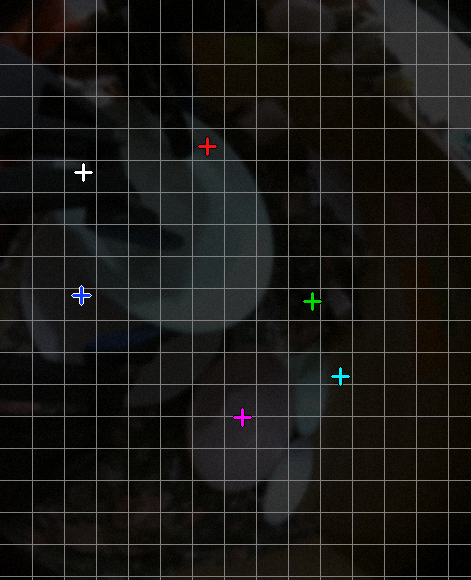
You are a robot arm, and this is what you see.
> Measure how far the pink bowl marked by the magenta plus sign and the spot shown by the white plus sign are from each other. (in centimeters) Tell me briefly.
Straight line: 27.3 centimeters.
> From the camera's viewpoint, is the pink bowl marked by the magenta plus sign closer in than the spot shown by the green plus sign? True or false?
true
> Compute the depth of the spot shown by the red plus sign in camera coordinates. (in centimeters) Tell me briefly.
17.4 centimeters or so.
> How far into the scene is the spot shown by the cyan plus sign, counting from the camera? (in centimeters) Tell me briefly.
That's 34.9 centimeters.
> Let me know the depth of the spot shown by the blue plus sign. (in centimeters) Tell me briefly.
15.6 centimeters.
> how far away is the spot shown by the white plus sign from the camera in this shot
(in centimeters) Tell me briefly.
4.9 centimeters from the camera.
